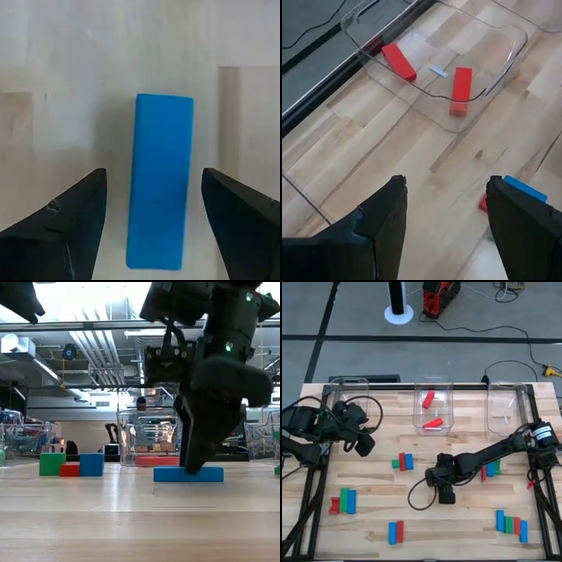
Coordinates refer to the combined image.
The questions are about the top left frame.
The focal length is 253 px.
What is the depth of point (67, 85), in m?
0.113
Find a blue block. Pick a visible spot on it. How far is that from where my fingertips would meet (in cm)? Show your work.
Where the fingertips would meet: at (160, 180), depth ≈ 10.9 cm
Blue block: at (160, 180), depth ≈ 10.3 cm
Ahead = object depth − fingertip depth = 10.3 − 10.9 = -0.6 cm
Right of the fingertips ≈ -0.1 cm
Down from the fingertips ≈ -0.1 cm
Straight-line distance = √(ahead² + right² + down²) = √((-0.6)² + (-0.1)² + (-0.1)²) = 0.6 cm
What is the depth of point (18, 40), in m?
0.111
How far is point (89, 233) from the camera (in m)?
0.075
